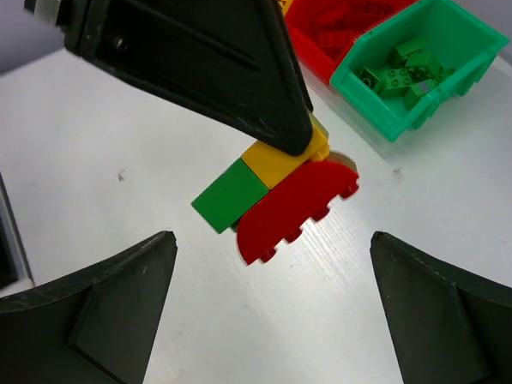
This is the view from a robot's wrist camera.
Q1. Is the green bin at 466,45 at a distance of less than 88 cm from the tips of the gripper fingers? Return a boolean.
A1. True

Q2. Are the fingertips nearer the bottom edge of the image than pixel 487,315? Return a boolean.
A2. False

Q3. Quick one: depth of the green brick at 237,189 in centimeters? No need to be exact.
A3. 14

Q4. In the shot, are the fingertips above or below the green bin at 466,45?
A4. Below

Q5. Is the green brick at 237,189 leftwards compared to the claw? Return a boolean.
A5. True

